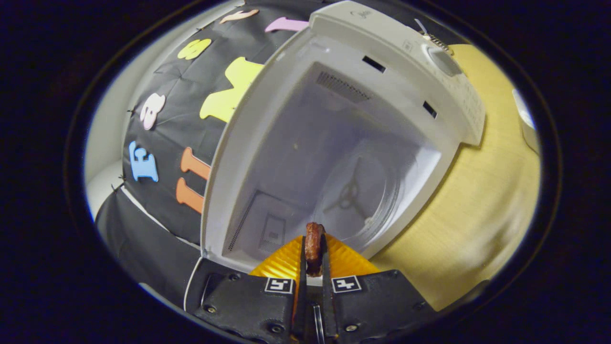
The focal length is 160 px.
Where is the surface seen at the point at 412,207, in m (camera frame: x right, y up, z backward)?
(0.135, -0.047, -0.161)

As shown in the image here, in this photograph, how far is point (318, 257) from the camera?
98 mm

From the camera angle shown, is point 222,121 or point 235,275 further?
point 222,121

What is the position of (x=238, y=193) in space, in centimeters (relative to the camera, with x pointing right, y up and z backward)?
(-6.4, -1.8, -12.9)

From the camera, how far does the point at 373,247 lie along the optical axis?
192 millimetres

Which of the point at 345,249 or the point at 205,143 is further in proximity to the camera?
the point at 205,143

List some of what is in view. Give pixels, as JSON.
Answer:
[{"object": "microwave", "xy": [334, 119]}, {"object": "glass turntable", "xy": [363, 200]}]

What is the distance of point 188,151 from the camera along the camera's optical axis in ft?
1.74

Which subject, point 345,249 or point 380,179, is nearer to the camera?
point 345,249

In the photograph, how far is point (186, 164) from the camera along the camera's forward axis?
535 millimetres

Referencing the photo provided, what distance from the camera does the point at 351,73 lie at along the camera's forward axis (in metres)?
0.10

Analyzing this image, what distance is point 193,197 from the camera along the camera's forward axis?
55.8cm

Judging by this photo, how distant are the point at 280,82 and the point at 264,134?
1.90 inches

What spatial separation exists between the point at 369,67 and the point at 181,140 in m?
0.79

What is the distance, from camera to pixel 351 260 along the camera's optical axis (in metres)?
0.09

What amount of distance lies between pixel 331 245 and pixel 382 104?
16.2 cm

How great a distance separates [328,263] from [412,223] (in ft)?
0.55

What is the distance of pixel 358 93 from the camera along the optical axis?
132 millimetres
